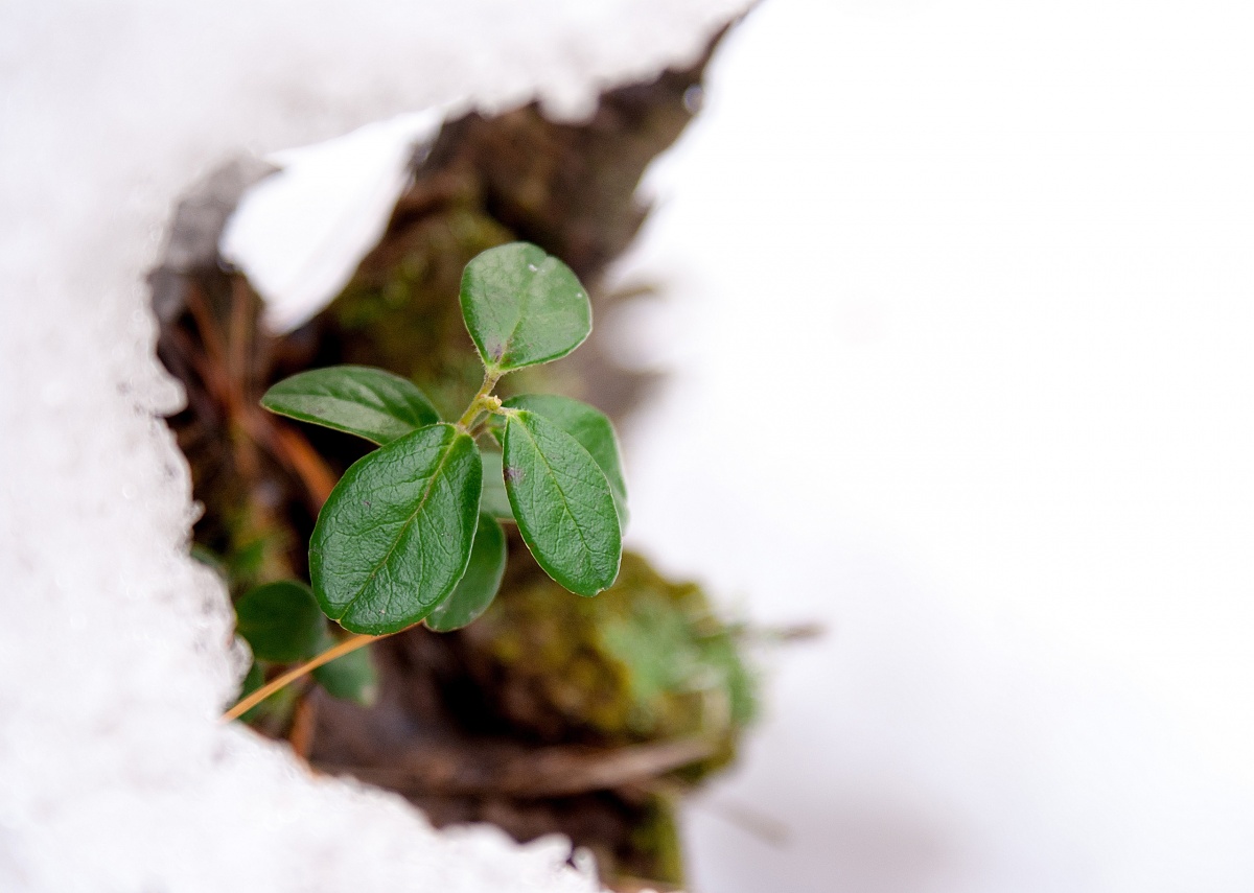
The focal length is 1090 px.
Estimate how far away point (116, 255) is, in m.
0.125
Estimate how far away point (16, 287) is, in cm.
11.6
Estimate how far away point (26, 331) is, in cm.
11.6
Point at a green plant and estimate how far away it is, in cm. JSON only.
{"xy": [449, 483], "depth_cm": 12.1}
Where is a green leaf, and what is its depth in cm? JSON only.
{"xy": [397, 530], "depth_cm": 12.0}
